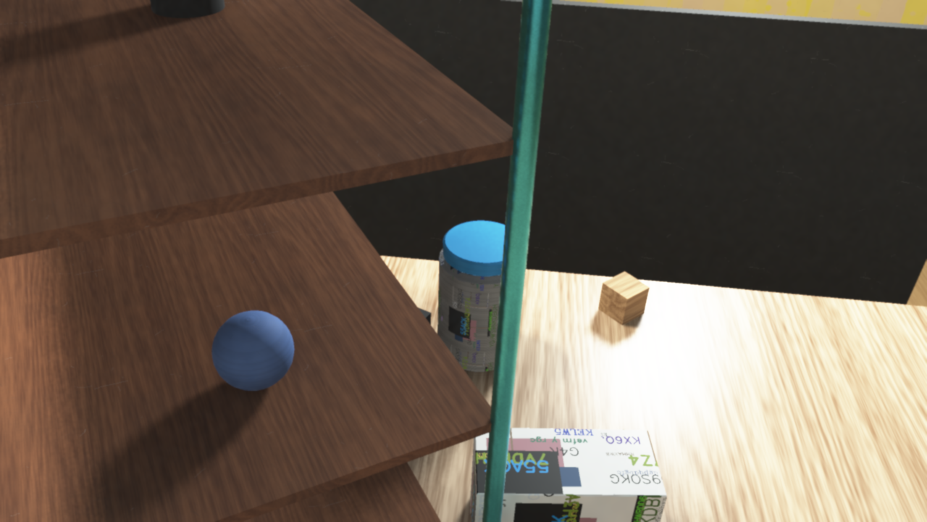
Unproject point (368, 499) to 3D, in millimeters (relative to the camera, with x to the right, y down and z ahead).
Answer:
(-75, 190, 616)

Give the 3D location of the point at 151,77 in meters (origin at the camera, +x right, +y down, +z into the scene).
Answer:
(-0.158, -0.093, 0.391)

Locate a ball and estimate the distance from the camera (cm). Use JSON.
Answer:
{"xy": [253, 350], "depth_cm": 43.3}

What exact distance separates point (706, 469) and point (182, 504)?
44.8cm

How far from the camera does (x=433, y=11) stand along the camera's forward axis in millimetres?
1095

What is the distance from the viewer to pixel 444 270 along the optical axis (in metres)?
0.705

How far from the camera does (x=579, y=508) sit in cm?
54.3

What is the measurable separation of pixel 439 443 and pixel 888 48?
0.941 m

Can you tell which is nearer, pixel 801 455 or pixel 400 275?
pixel 801 455

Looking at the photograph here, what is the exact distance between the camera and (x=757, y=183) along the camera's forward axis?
118.5 centimetres

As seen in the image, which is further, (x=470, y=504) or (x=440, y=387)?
(x=470, y=504)

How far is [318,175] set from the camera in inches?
12.30

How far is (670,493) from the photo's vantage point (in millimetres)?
641

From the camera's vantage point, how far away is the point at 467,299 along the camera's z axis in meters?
0.701

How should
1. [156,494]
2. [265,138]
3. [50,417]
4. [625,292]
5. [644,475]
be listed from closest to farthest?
[265,138] → [156,494] → [50,417] → [644,475] → [625,292]

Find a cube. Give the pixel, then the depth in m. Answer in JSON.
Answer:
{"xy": [623, 298], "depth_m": 0.807}

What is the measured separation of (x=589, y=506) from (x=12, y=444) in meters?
0.363

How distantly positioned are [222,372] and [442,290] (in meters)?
0.307

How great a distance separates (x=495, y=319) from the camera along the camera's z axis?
0.713 m
